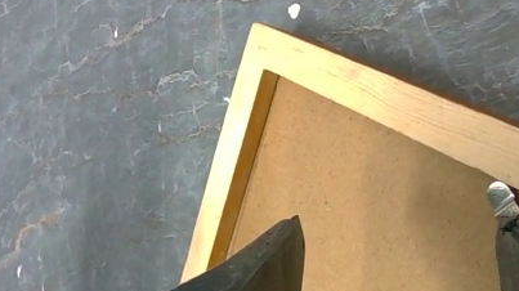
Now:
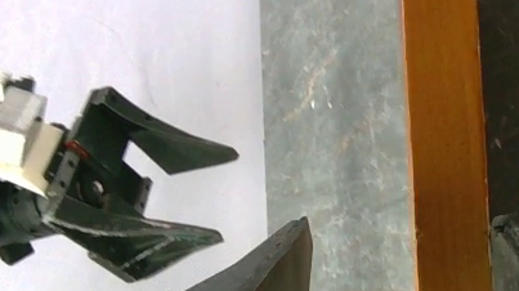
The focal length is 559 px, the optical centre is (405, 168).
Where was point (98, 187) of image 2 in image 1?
out of view
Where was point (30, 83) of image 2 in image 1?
out of view
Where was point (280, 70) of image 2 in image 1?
out of view
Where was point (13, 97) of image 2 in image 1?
out of view
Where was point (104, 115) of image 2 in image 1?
out of view
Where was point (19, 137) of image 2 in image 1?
out of view
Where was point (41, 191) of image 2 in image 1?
out of view
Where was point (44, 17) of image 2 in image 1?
out of view
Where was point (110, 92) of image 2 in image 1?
out of view
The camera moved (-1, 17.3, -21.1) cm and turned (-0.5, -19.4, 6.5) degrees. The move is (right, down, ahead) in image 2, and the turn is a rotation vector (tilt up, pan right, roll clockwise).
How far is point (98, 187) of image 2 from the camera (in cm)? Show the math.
Match in image 1: out of view, so can't triangulate
Estimated depth ≈ 46.0 cm
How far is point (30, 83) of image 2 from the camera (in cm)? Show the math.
Match in image 1: out of view, so can't triangulate
Estimated depth ≈ 40.2 cm
